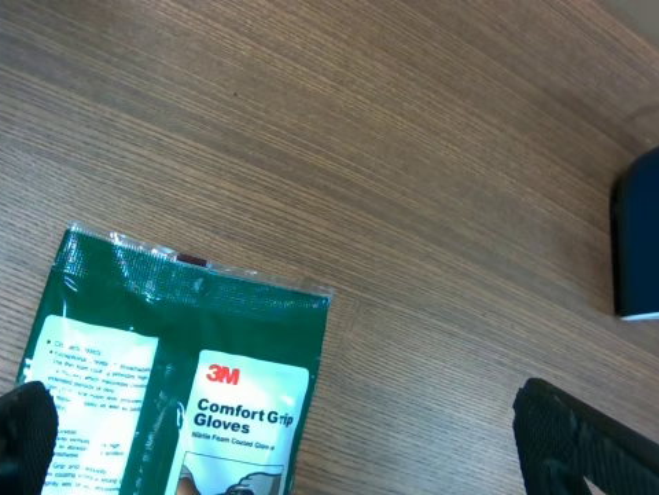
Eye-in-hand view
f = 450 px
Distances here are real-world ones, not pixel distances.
Input: Can you estimate how far the point at <229, 249> is from the point at <391, 156>? No need to be exact.
Output: 12 cm
Input: Which is nearer in depth, the point at <611, 224> or the point at <229, 249>?
Output: the point at <229, 249>
Input: Compute the depth of the point at <279, 329> in camera coordinates. No need to be exact.
Output: 23 cm
Input: Find which of the point at <121, 271> and the point at <312, 136> lies farther from the camera.
Output: the point at <312, 136>
Input: Does the point at <391, 156> fall at a range of less than 10 cm from the camera? Return a boolean.
Output: false
